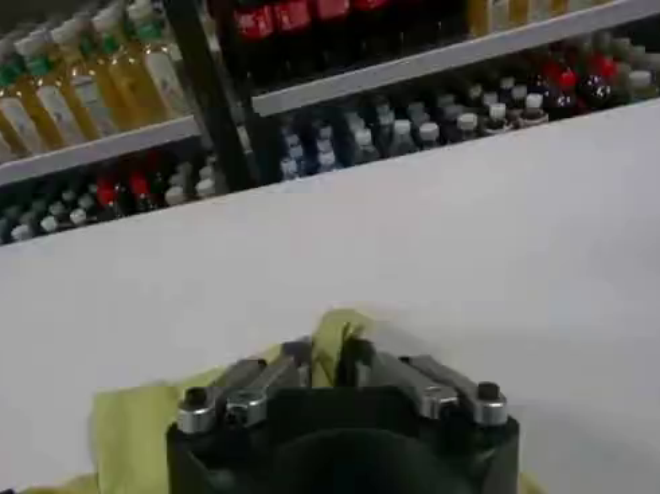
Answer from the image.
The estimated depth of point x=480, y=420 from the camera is 13.6 cm.
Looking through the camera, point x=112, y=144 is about 84.3 cm away.
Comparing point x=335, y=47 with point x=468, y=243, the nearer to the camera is point x=468, y=243.
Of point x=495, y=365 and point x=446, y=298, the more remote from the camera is point x=446, y=298.
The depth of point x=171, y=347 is 25.4 cm.
